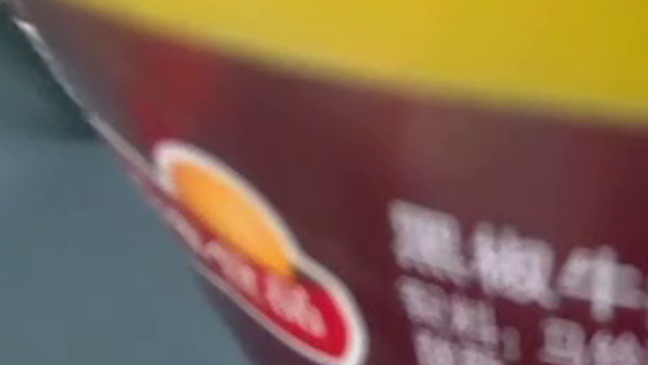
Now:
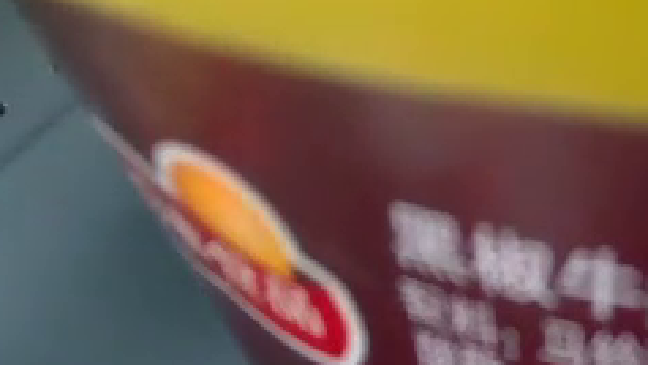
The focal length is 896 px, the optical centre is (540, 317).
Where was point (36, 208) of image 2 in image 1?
out of view
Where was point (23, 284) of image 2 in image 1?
out of view
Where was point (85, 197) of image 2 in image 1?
out of view
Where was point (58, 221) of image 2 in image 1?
out of view
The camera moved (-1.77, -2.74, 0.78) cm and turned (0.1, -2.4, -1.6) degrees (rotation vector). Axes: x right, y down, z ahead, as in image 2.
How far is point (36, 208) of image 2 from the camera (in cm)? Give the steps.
Match in image 1: out of view, so can't triangulate
Depth by eye ≈ 28.2 cm
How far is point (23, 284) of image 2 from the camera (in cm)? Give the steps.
Match in image 1: out of view, so can't triangulate
Depth by eye ≈ 26.9 cm
